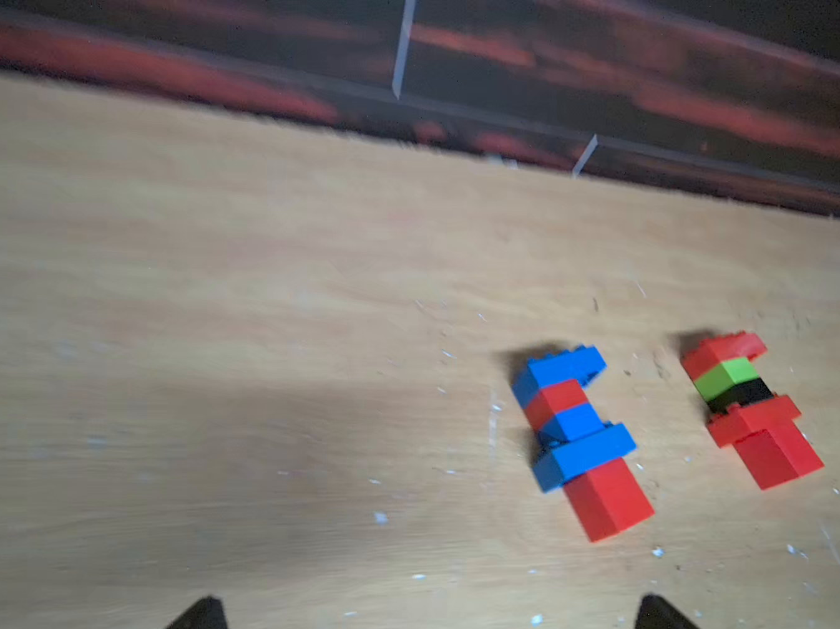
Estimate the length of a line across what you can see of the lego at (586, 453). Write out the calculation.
Actual span ≈ 7.0 cm
Edges: (538, 477), (629, 433)
Span in the image = √((629 - 538)² + (477 - 433)²) = 101 px
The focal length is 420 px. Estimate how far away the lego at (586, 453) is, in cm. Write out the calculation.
Depth = focal length · actual span / span in the image = 420 · 7.0 / 101 = 29.1 cm
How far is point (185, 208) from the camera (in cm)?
32.9
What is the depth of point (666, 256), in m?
0.459
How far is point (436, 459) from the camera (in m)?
0.280
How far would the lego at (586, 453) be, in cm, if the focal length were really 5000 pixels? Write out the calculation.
Depth = focal length · actual span / span in the image = 5000 · 7.0 / 101 = 346.5 cm
